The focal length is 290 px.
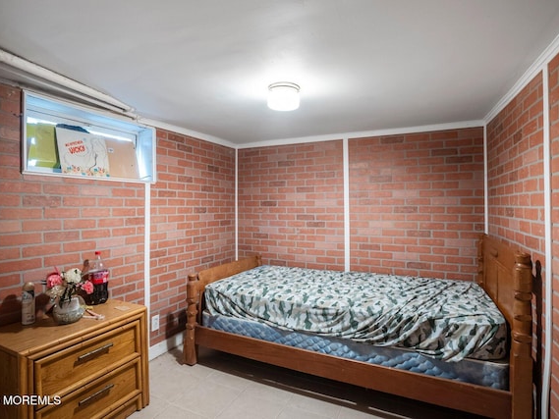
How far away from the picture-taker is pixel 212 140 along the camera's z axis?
11.7ft

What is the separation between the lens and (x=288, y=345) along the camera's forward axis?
2319 millimetres

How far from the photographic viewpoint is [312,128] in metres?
3.17

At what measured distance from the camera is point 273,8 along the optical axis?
1193 mm

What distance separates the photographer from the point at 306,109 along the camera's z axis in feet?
8.27

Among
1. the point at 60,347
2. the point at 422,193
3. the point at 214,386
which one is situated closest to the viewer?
the point at 60,347

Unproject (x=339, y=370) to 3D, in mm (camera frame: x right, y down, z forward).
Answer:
(431, 1162, 2129)

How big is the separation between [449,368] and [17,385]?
2.38m

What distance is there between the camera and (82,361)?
1.72 m

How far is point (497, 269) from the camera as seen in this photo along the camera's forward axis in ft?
7.10

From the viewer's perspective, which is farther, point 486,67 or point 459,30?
point 486,67

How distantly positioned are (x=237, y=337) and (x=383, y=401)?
1.22 meters

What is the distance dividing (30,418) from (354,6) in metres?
2.41

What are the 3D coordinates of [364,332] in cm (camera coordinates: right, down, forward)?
(61, 87, 210)

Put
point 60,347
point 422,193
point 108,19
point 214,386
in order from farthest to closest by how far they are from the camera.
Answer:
point 422,193 > point 214,386 > point 60,347 > point 108,19

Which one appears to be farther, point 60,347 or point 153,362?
point 153,362

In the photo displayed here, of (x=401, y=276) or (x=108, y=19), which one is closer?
(x=108, y=19)

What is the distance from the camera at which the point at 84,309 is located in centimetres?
196

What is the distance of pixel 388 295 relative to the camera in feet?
7.90

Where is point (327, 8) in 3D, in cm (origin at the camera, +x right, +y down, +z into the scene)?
(19, -82, 120)

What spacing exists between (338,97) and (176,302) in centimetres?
253

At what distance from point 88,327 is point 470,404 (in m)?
2.32

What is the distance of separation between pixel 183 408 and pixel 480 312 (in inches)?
84.6
